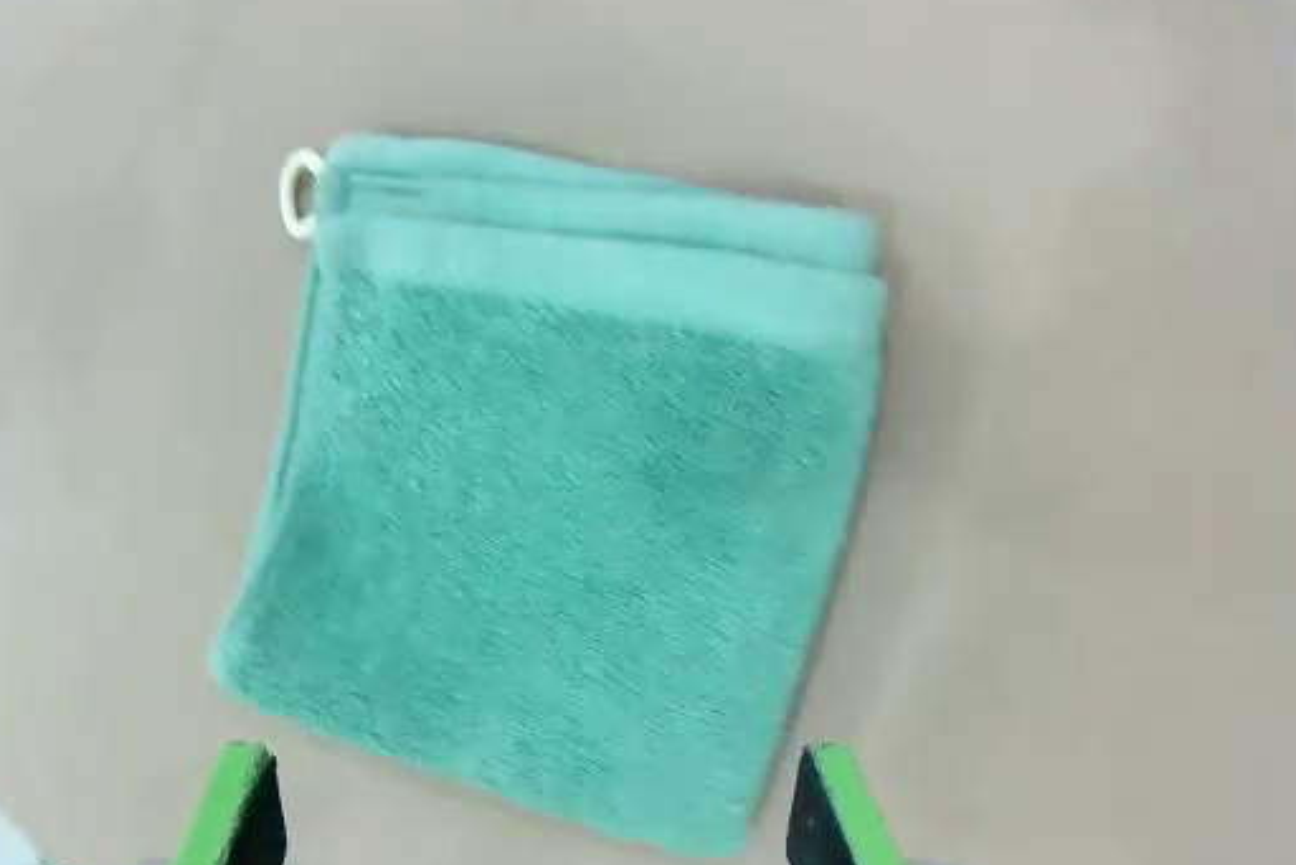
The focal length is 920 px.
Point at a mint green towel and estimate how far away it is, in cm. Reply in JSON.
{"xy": [569, 470], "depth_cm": 25.7}
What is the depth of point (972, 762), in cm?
22.8
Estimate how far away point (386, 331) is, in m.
0.27
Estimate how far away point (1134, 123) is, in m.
0.19
